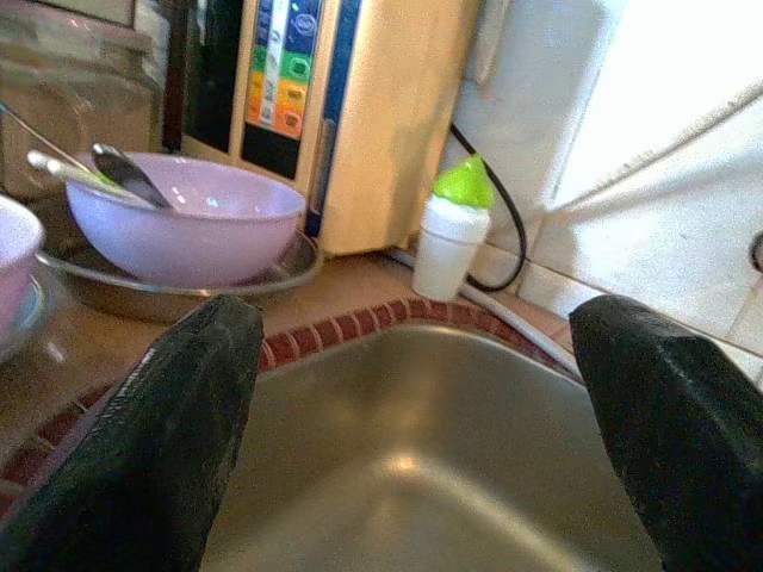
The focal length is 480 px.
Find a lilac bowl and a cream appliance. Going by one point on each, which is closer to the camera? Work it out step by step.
Lilac bowl: at (229, 227), depth ≈ 25.7 cm
Cream appliance: at (327, 95), depth ≈ 33.5 cm
Comparison: 25.7 < 33.5
Closer to the camera: lilac bowl
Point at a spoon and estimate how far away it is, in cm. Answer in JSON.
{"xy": [112, 161], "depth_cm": 24.1}
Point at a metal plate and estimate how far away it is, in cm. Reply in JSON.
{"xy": [99, 285], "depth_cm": 23.7}
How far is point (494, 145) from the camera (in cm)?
43.5
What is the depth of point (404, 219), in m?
0.430
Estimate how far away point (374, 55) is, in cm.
31.8
